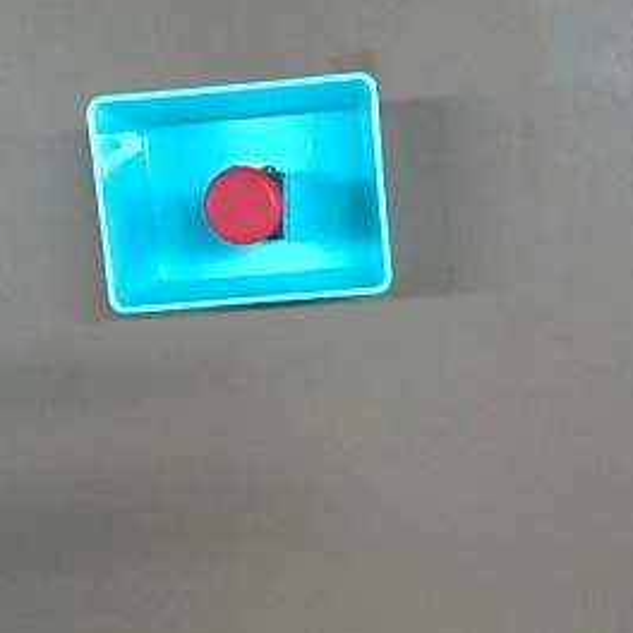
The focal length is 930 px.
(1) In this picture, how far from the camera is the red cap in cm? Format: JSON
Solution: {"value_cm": 45.5}
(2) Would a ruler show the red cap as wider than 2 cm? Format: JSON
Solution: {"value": true}
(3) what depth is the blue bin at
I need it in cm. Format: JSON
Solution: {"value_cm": 52.5}
